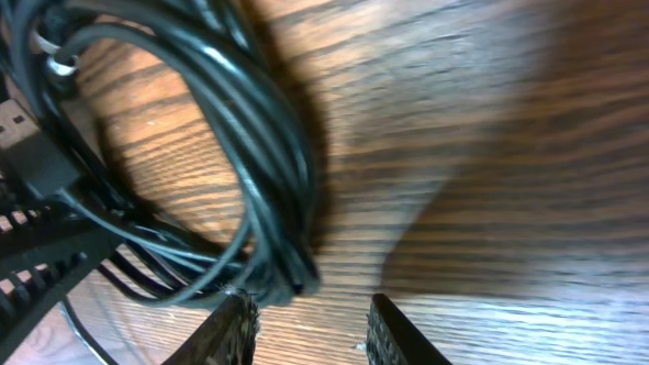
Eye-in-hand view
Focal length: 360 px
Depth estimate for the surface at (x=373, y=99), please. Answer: Its depth is about 7.7 cm.
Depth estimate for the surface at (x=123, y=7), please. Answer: Its depth is about 8.3 cm.
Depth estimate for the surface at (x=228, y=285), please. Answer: Its depth is about 11.6 cm.
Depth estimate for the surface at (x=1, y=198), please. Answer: Its depth is about 10.9 cm.
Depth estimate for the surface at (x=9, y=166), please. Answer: Its depth is about 10.6 cm.
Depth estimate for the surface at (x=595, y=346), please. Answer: Its depth is about 8.1 cm.
